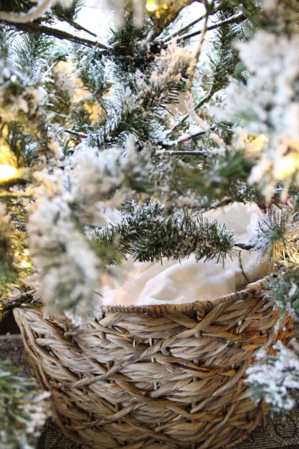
how far away is the cream cloth inside basket near (190,270) from the camera in this shot
In mm, please.

1041 mm

how far away is the basket rim from the camera in this shot
In mm, please.

884 mm

how far away is the pine branch near (167,236) from the camera in this shot
In mm, please.

912 mm

how far away is point (62,357) from the camera in this shot
In mm, please.

963 mm

